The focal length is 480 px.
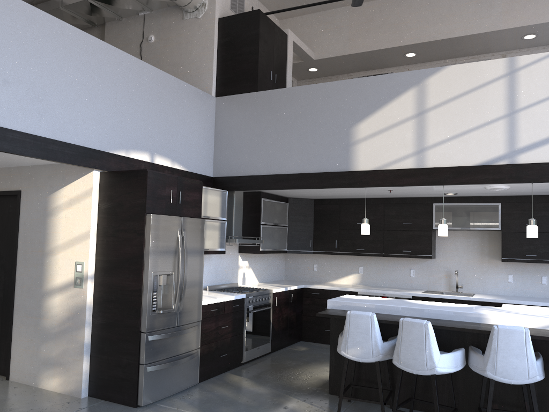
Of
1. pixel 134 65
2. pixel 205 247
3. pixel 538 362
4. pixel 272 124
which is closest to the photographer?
pixel 538 362

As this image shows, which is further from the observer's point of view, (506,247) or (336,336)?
(506,247)

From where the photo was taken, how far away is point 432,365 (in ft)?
12.5

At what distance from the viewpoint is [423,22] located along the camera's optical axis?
7.17 metres

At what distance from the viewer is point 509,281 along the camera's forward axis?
6.77 meters

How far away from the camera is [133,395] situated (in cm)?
434

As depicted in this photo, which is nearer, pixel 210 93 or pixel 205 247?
pixel 205 247

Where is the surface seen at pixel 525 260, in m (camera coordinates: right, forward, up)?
(3.39, 6.42, -0.64)

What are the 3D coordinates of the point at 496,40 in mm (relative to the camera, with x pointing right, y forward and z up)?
(3277, 7011, 2548)

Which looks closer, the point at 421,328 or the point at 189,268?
the point at 421,328

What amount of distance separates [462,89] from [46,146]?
4150 millimetres

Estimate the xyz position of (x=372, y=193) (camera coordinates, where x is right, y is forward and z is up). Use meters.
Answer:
(1.40, 6.82, 0.29)

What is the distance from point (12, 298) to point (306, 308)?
4.12 m

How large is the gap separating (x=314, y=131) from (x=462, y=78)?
173 centimetres

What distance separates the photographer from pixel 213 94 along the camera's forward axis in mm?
6539

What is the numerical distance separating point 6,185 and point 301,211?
14.0 feet

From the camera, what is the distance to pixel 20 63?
3.96 meters

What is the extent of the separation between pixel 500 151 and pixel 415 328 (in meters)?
2.16

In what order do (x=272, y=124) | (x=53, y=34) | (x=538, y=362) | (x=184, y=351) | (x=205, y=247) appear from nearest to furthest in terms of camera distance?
(x=538, y=362) < (x=53, y=34) < (x=184, y=351) < (x=205, y=247) < (x=272, y=124)

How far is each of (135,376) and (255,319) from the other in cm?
208

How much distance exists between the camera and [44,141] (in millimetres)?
4139

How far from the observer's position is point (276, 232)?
7365mm

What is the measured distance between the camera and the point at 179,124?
19.1 ft
